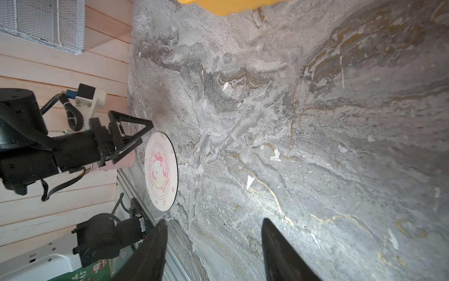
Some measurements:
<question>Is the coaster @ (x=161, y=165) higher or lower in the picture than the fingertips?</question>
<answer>higher</answer>
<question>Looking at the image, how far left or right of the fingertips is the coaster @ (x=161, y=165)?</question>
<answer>left 14.0 cm</answer>
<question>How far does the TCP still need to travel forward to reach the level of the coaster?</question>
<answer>25.7 cm</answer>
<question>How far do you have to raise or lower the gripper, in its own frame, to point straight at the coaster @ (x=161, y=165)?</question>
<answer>down 14.1 cm</answer>
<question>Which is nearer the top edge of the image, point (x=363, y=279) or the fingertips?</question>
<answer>the fingertips</answer>
